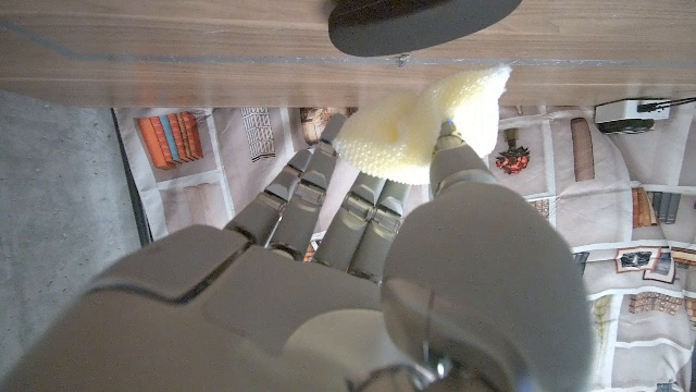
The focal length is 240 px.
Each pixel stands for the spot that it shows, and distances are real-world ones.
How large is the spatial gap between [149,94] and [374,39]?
17.79 inches

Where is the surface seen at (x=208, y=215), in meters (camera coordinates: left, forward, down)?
(0.365, 0.611, 0.025)

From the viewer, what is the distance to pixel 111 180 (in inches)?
23.34

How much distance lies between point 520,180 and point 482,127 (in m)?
0.677

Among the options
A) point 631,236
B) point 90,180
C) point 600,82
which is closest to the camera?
point 600,82

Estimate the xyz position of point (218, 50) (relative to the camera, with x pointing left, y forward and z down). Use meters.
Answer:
(0.164, 0.295, -0.173)

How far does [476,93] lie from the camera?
0.346 feet

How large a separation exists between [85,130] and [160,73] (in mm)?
365

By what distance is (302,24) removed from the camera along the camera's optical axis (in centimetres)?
24.9

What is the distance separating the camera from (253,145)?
23.43 inches

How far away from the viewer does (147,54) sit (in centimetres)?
29.9

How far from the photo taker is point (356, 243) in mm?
116

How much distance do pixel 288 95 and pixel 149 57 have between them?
0.219m

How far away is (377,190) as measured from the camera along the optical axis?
4.93 inches

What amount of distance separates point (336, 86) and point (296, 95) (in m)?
0.090

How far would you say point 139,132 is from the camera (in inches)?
21.92

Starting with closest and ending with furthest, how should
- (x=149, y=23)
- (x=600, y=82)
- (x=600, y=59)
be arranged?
(x=149, y=23) < (x=600, y=59) < (x=600, y=82)

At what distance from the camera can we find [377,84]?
0.442 metres

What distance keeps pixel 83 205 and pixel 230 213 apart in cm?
29.0

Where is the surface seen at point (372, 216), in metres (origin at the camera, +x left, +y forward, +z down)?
(-0.010, 0.123, 0.005)

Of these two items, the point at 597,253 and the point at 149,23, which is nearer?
the point at 149,23

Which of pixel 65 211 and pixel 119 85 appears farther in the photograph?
pixel 65 211

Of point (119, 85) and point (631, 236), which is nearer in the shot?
point (119, 85)
